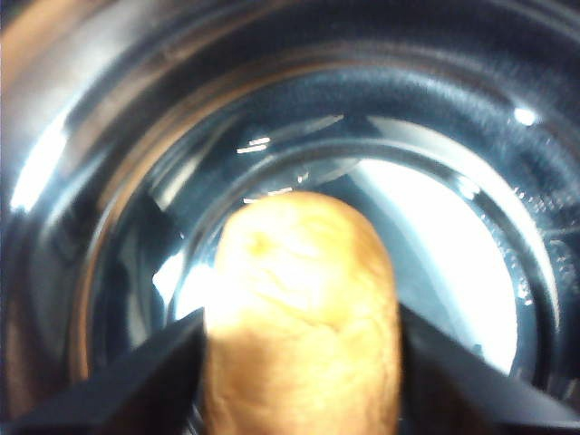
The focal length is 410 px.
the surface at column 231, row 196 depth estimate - 157 millimeters
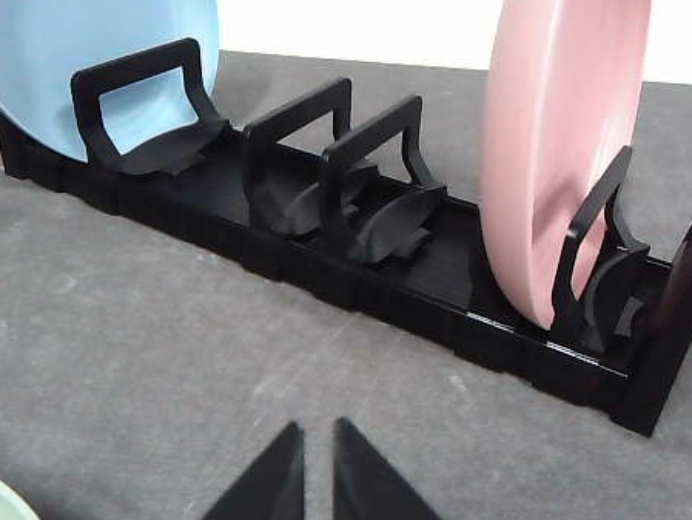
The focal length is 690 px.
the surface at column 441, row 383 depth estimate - 310 millimeters
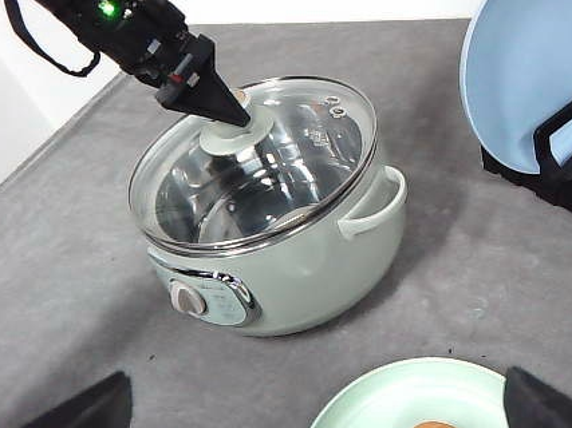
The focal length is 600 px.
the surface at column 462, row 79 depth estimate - 539 millimeters
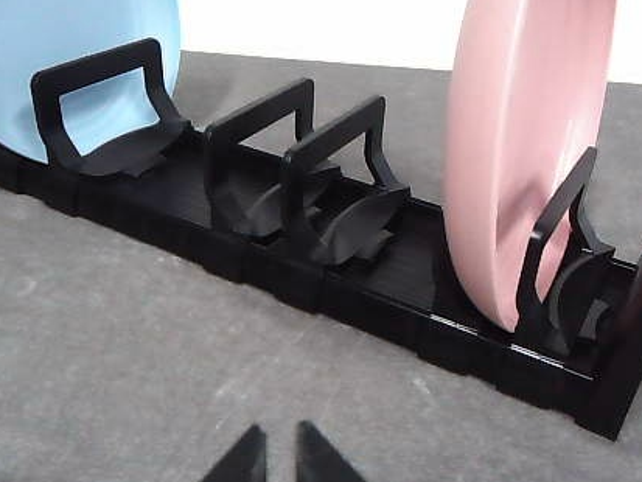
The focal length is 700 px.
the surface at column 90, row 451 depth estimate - 260 millimeters
